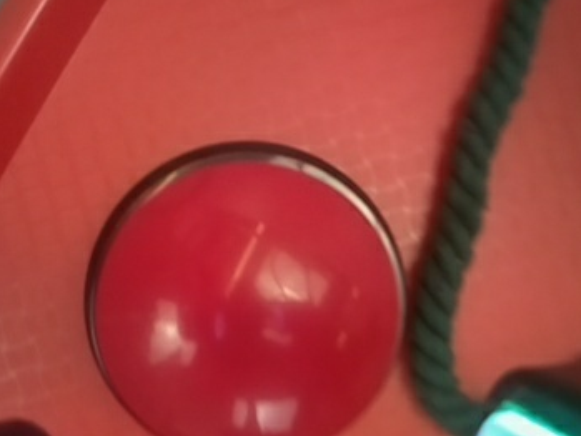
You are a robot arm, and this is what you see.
the surface at (x=368, y=428) depth (from camera): 6 inches
which farther the surface at (x=561, y=275) or the surface at (x=358, y=381): the surface at (x=561, y=275)
the surface at (x=495, y=235) distance to camera: 7 inches
depth at the surface at (x=516, y=263): 7 inches
distance from camera to the surface at (x=448, y=233): 6 inches
the surface at (x=24, y=330) camera depth: 6 inches
